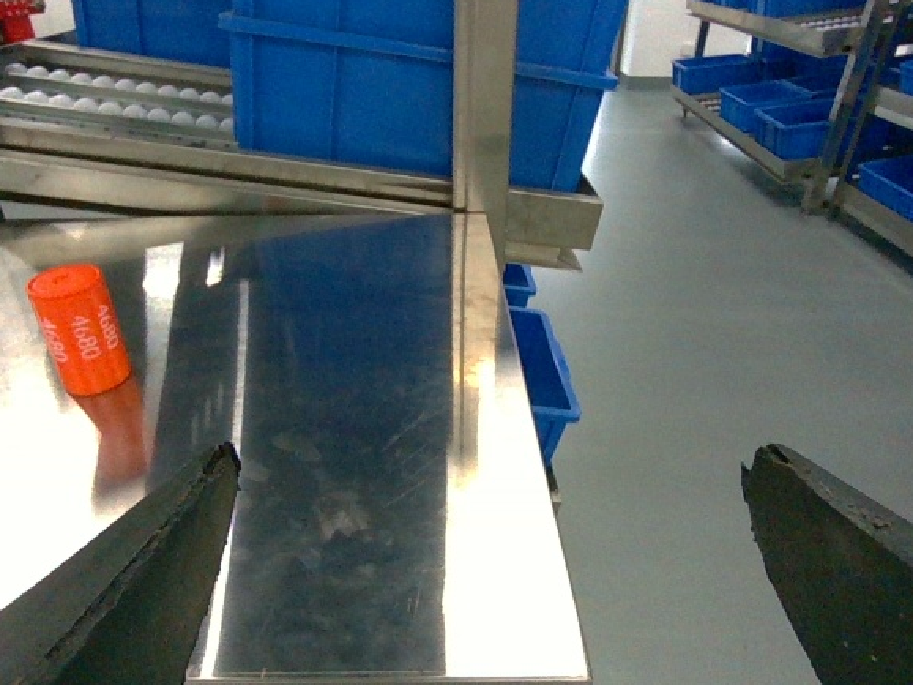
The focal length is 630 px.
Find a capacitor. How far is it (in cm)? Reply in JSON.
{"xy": [78, 329], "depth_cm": 42.4}
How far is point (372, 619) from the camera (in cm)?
30.3
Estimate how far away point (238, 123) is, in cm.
81.2
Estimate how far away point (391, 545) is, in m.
0.341
